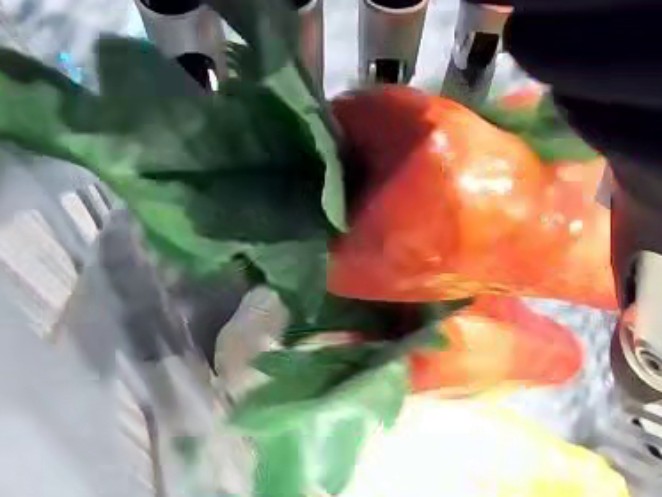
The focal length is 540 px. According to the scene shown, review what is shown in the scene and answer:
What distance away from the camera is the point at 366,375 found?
5.16 inches

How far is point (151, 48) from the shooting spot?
12.1 centimetres

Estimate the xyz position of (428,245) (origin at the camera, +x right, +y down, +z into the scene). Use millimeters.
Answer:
(18, -1, 100)

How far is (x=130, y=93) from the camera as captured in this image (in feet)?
0.39

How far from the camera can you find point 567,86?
0.06m

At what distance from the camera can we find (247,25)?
0.10 m

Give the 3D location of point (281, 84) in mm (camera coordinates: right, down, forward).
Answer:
(-10, -32, 103)

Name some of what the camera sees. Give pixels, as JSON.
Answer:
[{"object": "carrots", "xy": [458, 213]}]

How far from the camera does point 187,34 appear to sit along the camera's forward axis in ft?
0.39

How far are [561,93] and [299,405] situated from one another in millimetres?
92

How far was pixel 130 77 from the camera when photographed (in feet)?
0.39

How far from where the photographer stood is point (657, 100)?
0.181 ft
